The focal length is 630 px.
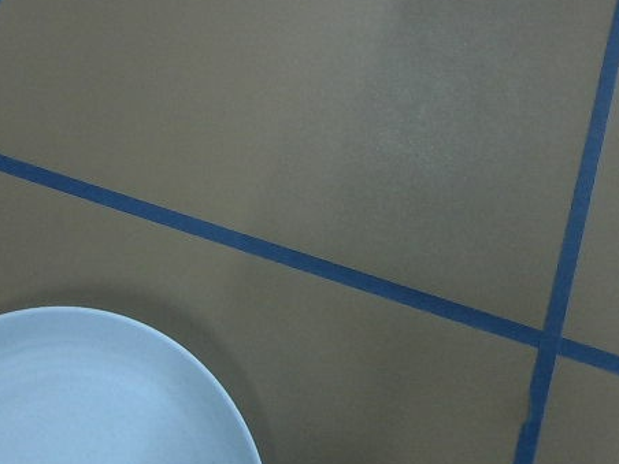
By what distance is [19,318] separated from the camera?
33.9cm

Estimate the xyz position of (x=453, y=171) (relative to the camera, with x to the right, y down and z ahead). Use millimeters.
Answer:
(87, -36, 380)

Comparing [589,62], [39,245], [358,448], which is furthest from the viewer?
[589,62]

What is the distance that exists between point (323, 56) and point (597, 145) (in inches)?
6.94

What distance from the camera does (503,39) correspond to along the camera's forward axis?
401 mm

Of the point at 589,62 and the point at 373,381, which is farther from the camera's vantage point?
the point at 589,62

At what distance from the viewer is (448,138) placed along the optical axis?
0.385 meters

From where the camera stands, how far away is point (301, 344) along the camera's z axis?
0.357 m

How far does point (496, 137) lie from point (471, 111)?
2.2 centimetres

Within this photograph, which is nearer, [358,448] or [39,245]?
[358,448]

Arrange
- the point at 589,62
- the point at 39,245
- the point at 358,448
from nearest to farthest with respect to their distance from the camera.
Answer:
the point at 358,448 → the point at 39,245 → the point at 589,62

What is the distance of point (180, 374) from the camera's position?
338 mm

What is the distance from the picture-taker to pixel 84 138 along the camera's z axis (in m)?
0.387

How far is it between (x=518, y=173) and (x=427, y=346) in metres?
0.118

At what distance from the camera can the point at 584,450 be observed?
342mm

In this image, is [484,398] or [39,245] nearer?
[484,398]

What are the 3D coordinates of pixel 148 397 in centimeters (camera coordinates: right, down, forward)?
(-8.7, 8.9, 34.7)

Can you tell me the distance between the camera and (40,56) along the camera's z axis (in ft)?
1.316

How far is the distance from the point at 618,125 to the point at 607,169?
3.0 centimetres

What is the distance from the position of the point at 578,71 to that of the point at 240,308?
25.5cm

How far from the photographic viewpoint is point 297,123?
388 millimetres

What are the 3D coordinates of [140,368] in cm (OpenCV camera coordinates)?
(-9.1, 7.4, 34.6)

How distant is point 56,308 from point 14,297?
0.145 ft
